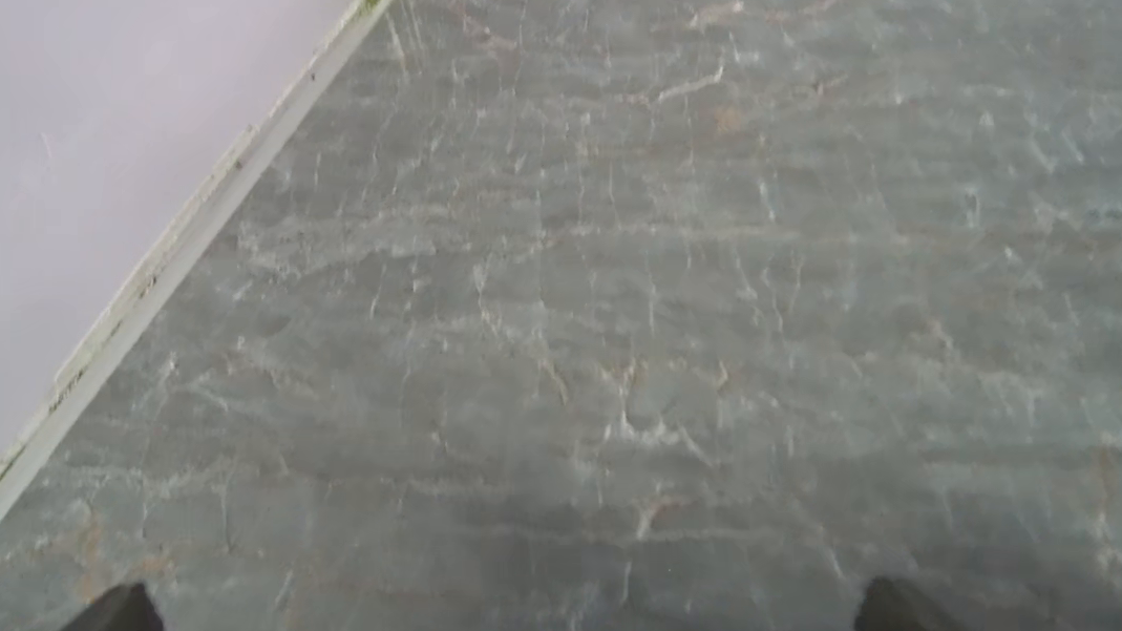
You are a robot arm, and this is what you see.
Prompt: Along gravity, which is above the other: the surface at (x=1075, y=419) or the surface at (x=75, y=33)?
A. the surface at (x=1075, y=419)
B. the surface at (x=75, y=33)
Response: B.

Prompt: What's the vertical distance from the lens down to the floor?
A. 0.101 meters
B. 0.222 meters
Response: B.

